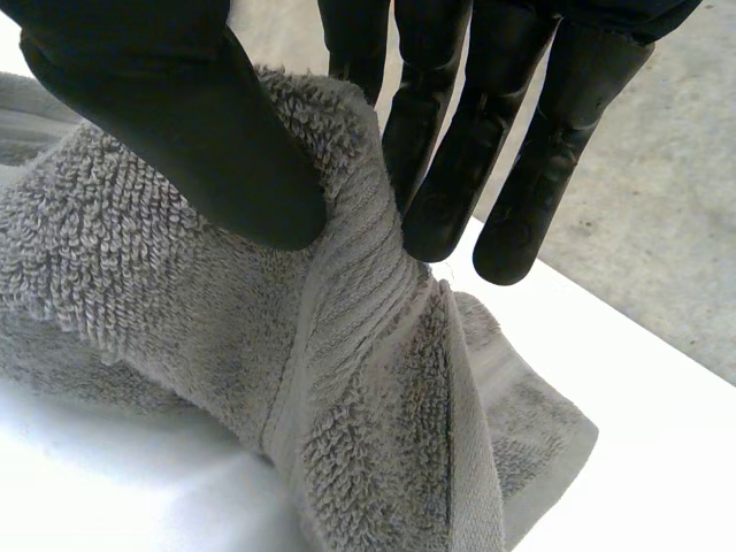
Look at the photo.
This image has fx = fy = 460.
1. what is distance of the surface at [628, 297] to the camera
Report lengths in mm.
Depth: 599 mm.
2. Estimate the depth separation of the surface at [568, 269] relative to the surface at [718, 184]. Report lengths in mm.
That's about 112 mm.
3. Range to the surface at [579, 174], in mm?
The surface at [579, 174] sits about 604 mm away.
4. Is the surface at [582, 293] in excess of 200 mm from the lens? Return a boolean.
True
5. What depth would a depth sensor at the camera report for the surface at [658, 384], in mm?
The depth is 483 mm.
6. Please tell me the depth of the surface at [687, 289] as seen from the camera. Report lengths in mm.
It's about 560 mm away.
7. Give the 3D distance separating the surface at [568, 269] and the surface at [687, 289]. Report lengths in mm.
Somewhere around 140 mm.
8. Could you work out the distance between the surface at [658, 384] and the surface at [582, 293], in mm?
They're about 147 mm apart.
